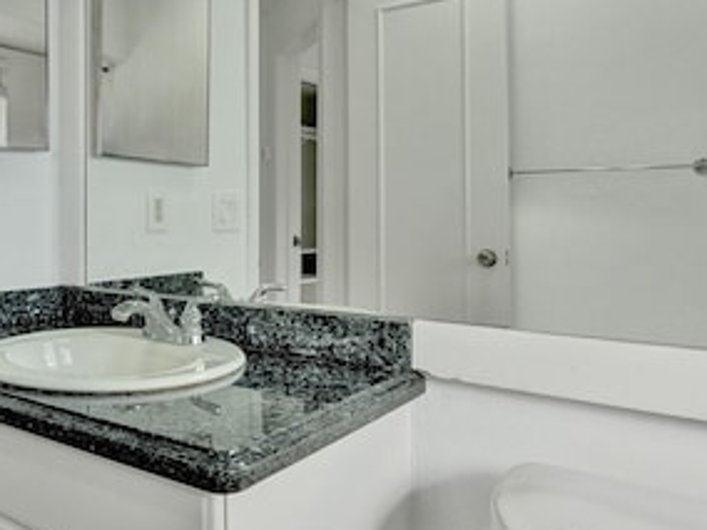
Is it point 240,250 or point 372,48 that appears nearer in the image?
point 372,48

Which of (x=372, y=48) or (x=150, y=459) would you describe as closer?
(x=150, y=459)

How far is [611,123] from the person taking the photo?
1.04 meters

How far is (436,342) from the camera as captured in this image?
1122mm

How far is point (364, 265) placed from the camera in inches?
48.1

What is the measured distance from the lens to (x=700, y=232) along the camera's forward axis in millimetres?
988

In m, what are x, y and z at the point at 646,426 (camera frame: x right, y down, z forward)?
(0.39, 0.22, 1.00)

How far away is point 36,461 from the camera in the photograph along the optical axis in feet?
3.03

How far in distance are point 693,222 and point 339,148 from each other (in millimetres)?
569

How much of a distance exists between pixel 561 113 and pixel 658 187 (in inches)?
6.9

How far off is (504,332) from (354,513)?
36 cm

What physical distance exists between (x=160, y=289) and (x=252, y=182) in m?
0.38

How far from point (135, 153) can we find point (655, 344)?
3.89ft

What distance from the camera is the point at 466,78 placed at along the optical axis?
112cm

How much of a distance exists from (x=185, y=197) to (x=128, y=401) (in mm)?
680

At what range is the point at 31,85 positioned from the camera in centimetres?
148

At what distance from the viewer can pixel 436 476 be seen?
1151 mm

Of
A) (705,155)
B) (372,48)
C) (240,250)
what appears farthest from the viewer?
(240,250)

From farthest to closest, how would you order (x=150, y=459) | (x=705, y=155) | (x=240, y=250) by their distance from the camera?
(x=240, y=250) → (x=705, y=155) → (x=150, y=459)

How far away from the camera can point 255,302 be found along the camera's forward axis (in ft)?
4.44

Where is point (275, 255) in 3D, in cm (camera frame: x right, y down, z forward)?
(-17, -2, 134)

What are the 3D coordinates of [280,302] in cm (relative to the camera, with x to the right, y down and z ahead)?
(-16, 7, 133)

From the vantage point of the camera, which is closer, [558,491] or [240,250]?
[558,491]
